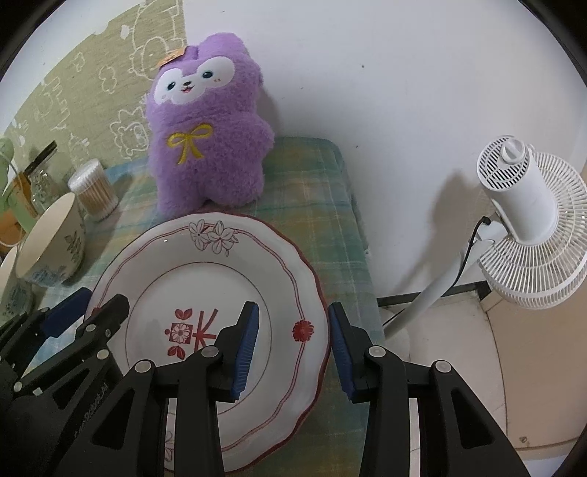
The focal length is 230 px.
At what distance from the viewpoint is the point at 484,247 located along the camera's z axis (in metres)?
0.270

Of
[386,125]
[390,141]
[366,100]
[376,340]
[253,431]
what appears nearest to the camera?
[253,431]

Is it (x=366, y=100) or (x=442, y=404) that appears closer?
(x=442, y=404)

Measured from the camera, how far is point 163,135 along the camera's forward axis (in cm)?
16.6

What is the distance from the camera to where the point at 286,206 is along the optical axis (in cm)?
20.9

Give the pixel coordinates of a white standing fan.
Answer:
[525, 220]

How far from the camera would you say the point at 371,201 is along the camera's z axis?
414 millimetres

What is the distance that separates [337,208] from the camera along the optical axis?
20.5 centimetres

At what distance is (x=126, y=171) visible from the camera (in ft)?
0.944

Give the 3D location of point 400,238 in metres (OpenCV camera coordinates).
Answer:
(0.265, -0.032, 0.508)

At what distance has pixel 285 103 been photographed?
264mm

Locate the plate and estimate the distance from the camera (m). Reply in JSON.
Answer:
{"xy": [206, 264], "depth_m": 0.157}

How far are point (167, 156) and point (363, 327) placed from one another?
21.3 centimetres

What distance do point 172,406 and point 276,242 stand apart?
0.415ft

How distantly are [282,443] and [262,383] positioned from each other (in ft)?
0.131

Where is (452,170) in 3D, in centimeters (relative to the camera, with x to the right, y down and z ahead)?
(31.6, -16.0, 34.3)

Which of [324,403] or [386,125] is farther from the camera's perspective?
[386,125]

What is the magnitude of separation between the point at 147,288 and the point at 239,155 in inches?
5.36

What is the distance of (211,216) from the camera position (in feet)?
0.514
